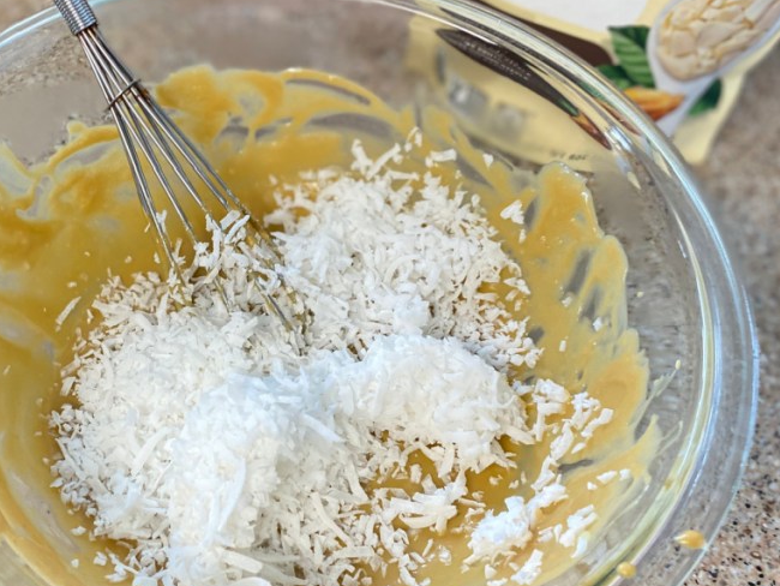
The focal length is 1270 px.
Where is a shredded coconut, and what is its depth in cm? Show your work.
Location: (317, 413)
Opposite edges: (96, 531), (523, 294)
Apparent size = √((523 − 96)² + (531 − 294)²) = 488 px
Physical size ≈ 12.4 cm
Depth = focal length × physical size ÷ apparent size = 1270 × 12.4 ÷ 488 = 32.3 cm
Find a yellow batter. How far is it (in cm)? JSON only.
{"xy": [108, 234], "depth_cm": 35.7}
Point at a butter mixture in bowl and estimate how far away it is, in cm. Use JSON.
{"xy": [275, 426], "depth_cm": 30.4}
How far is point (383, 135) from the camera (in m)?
0.37
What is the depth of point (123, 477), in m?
0.32
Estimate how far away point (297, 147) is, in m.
0.37
